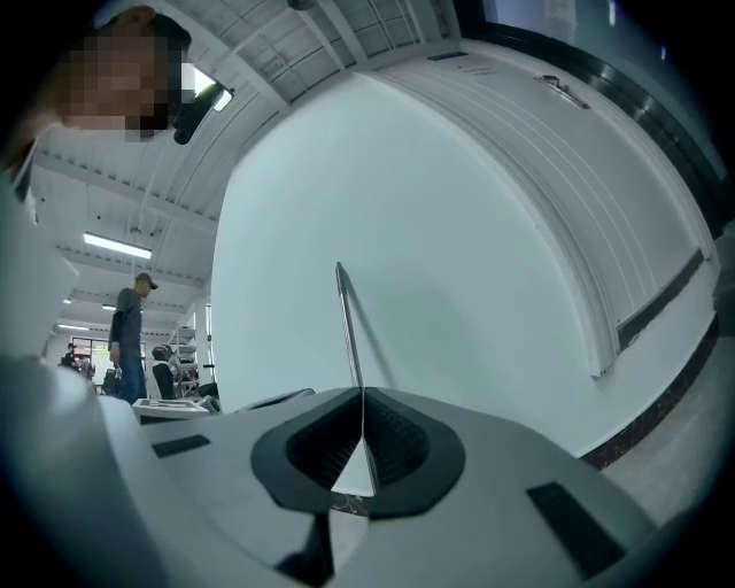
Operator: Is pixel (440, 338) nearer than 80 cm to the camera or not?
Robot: yes
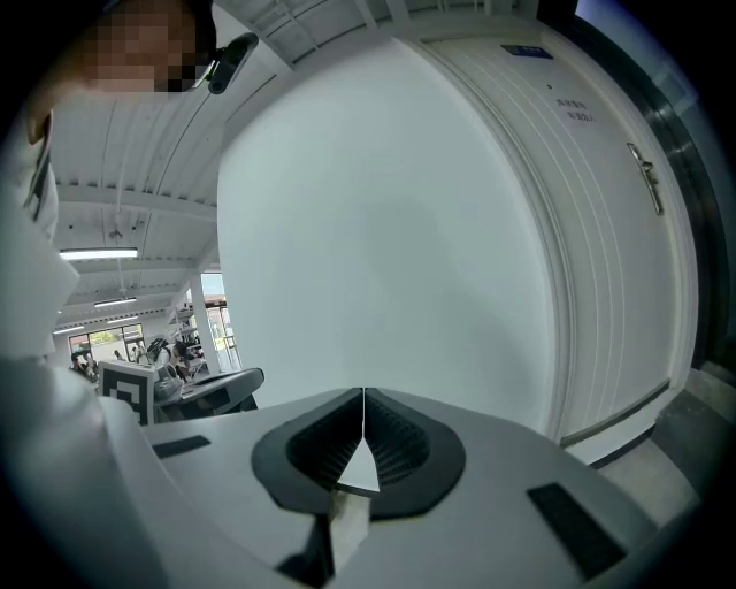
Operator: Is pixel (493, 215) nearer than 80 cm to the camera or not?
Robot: yes
